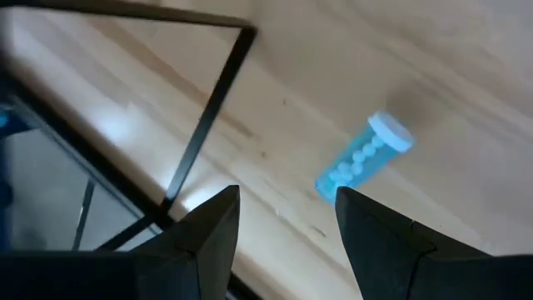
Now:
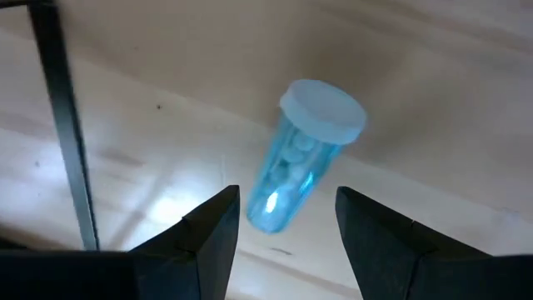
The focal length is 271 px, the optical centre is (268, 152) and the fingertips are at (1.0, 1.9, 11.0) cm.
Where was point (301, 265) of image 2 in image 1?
[328, 248]
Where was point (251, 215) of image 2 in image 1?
[318, 187]
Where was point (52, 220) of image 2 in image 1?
[158, 156]
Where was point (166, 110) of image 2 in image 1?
[288, 106]
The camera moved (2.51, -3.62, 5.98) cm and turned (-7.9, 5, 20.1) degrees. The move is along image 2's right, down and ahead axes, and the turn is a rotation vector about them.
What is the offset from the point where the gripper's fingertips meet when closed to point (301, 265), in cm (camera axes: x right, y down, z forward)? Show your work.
Match in image 1: (328, 248)
Lens distortion: small
Without the rotation = (328, 248) rotated by (7.9, -5, -20.1) degrees = (324, 186)
Parallax in y = 186 - 265 = -79 px
Pixels from centre = 186 - 152 = 34 px
Depth = (focal length * move down - pixels from centre * move ahead) / parallax = (271 * (-3.62) - 34 * 5.98) / (-79) = (-981.02 - 203.32) / (-79) = -1184.34 / (-79) = 15.0 cm
Right of the camera = (x - centre x) * depth / focal length = (301 - 268) * 15.0 / 271 = 1.8 cm
Down from the camera = (y - centre y) * depth / focal length = (265 - 152) * 15.0 / 271 = 6.3 cm
From the fingertips = (right, down, depth) - fingertips = (1.8, 6.3, 15.0) - (1.0, 1.9, 11.0) = (0.8, 4.4, 4.0) cm
If I closed now, would that point be between the fingertips? no
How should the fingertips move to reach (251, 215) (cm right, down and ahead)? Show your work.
Match in image 1: (318, 187)
Lens distortion: small
Without the rotation = (318, 187) rotated by (7.9, -5, -20.1) degrees = (297, 135)
Parallax in y = 135 - 215 = -80 px
Pixels from centre = 135 - 152 = -17 px
Depth = (focal length * move down - pixels from centre * move ahead) / parallax = (271 * (-3.62) - (-17) * 5.98) / (-80) = (-981.02 - (-101.66)) / (-80) = -879.36 / (-80) = 11.0 cm
Right of the camera = (x - centre x) * depth / focal length = (251 - 268) * 11.0 / 271 = -0.7 cm
Down from the camera = (y - centre y) * depth / focal length = (215 - 152) * 11.0 / 271 = 2.6 cm
From the fingertips = (right, down, depth) - fingertips = (-0.7, 2.6, 11.0) - (1.0, 1.9, 11.0) = (-1.7, 0.7, 0.0) cm
If I closed now, would that point be between the fingertips? yes
